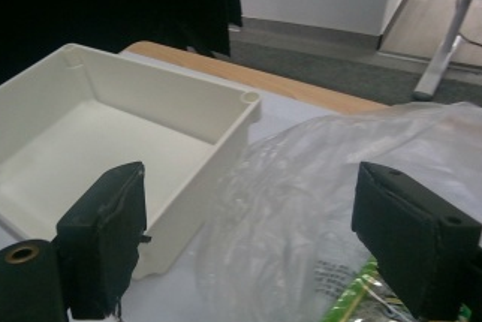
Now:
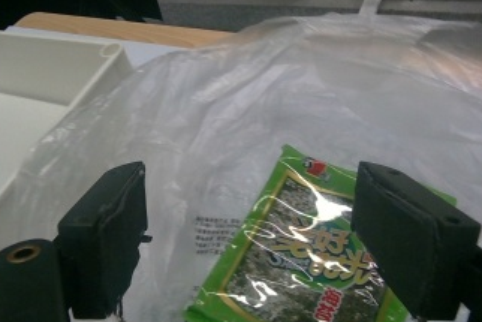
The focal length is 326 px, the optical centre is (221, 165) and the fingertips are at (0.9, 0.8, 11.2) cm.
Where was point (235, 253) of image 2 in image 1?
[352, 299]
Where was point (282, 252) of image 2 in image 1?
[395, 305]
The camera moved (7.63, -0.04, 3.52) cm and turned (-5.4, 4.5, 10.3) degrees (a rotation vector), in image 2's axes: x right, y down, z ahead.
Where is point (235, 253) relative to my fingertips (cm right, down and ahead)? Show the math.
In image 1: (352, 299)
Lens distortion: small
With the camera's turn undone = (352, 299) rotated by (5.4, -4.5, -10.3) degrees = (338, 240)
Shift in x = 338 - 235 = 103 px
Pixels from centre = 338 - 221 = 117 px
Depth = (focal length * move right - pixels from centre * move ahead) / shift = (326 * 7.63 - 117 * 3.52) / 103 = (2487.38 - 411.84) / 103 = 2075.54 / 103 = 20.2 cm
Right of the camera = (x - centre x) * depth / focal length = (235 - 221) * 20.2 / 326 = 0.9 cm
Down from the camera = (y - centre y) * depth / focal length = (253 - 165) * 20.2 / 326 = 5.5 cm
From the fingertips = (right, down, depth) - fingertips = (0.9, 5.5, 20.2) - (0.9, 0.8, 11.2) = (0.0, 4.7, 9.0) cm
If I closed now, would that point be between the fingertips? no
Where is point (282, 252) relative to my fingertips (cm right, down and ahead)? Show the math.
In image 1: (395, 305)
Lens distortion: small
With the camera's turn undone = (395, 305) rotated by (5.4, -4.5, -10.3) degrees = (377, 237)
Shift in x = 377 - 282 = 95 px
Pixels from centre = 377 - 221 = 156 px
Depth = (focal length * move right - pixels from centre * move ahead) / shift = (326 * 7.63 - 156 * 3.52) / 95 = (2487.38 - 549.12) / 95 = 1938.26 / 95 = 20.4 cm
Right of the camera = (x - centre x) * depth / focal length = (282 - 221) * 20.4 / 326 = 3.8 cm
Down from the camera = (y - centre y) * depth / focal length = (252 - 165) * 20.4 / 326 = 5.4 cm
From the fingertips = (right, down, depth) - fingertips = (3.8, 5.4, 20.4) - (0.9, 0.8, 11.2) = (2.9, 4.6, 9.2) cm
If I closed now, would that point be between the fingertips? no
